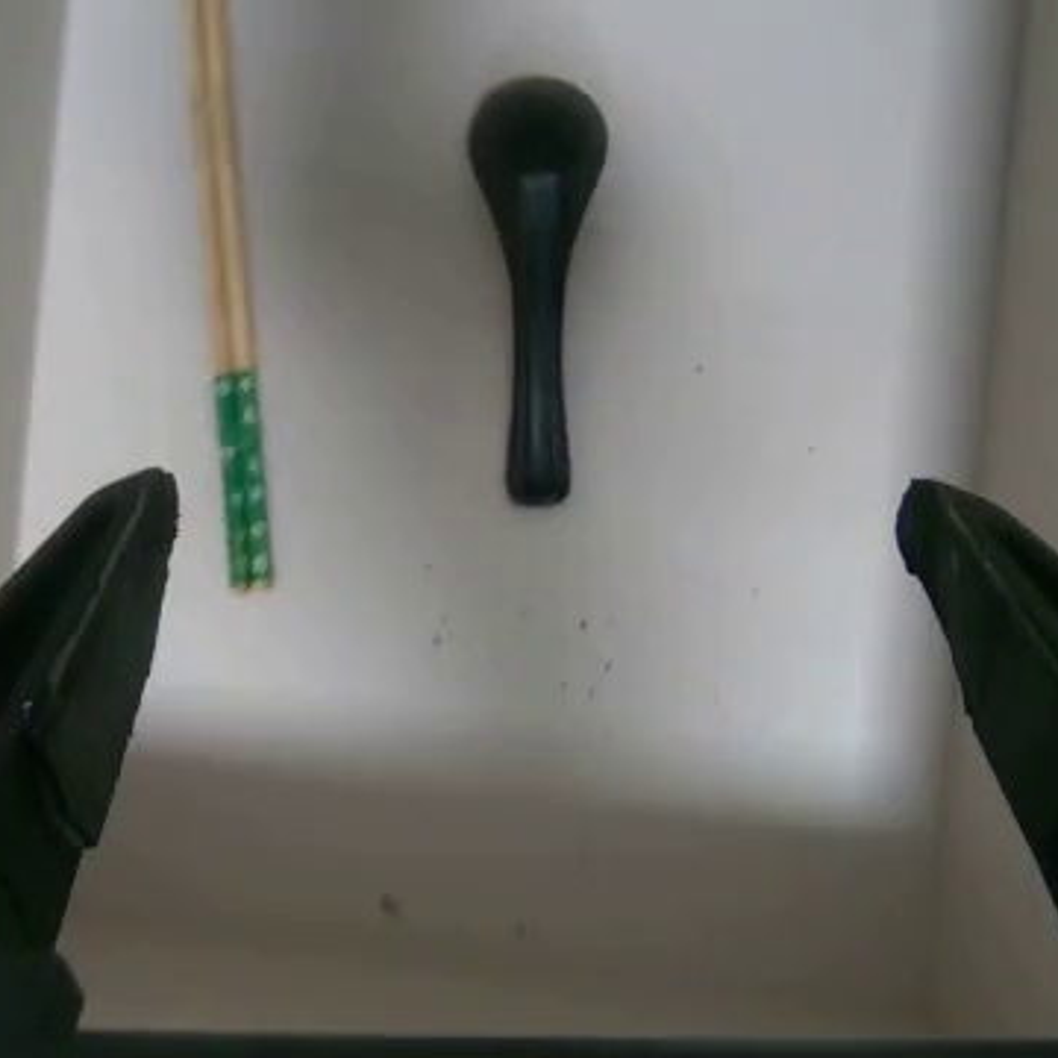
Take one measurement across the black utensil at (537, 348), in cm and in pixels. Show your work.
Real size ≈ 14.3 cm
Opposite edges: (537, 77), (537, 504)
Apparent size = 504 - 77 = 427 px
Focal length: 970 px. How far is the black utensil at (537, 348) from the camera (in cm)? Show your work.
Distance = focal length · real size / apparent size = 970 · 14.3 / 427 = 32.5 cm
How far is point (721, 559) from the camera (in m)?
0.324
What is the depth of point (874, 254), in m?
0.325
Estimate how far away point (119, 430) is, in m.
0.334
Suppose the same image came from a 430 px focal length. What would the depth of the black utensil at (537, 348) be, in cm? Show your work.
Distance = focal length · real size / apparent size = 430 · 14.3 / 427 = 14.4 cm
